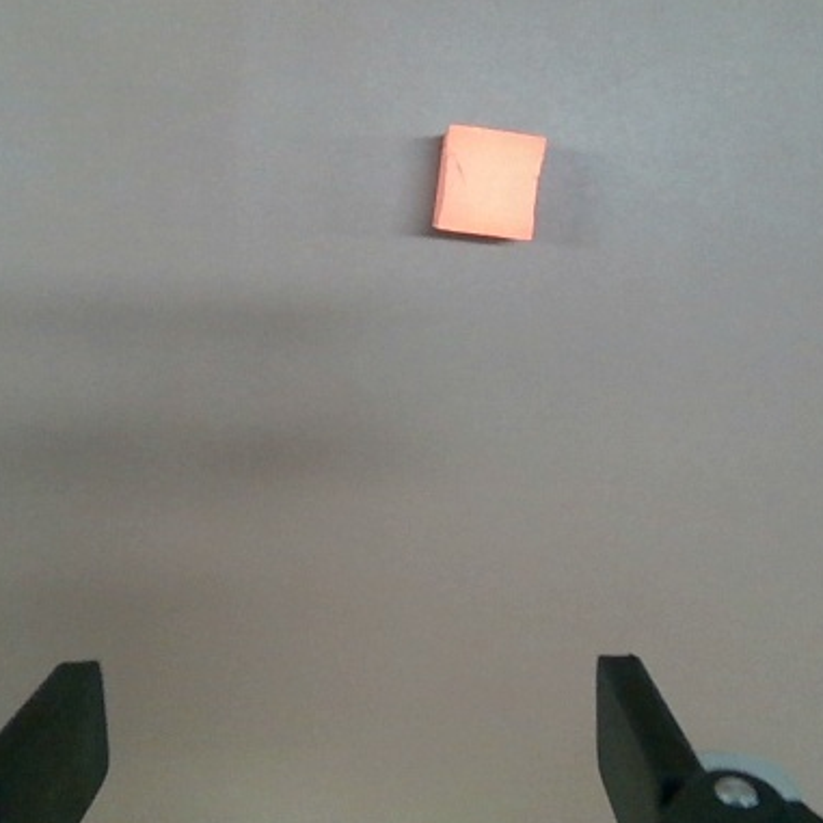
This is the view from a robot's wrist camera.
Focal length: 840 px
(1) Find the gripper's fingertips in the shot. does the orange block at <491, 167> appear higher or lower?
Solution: higher
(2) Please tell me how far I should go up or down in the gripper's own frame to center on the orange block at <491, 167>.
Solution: 14.1 cm up
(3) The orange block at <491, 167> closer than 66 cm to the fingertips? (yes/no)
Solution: yes
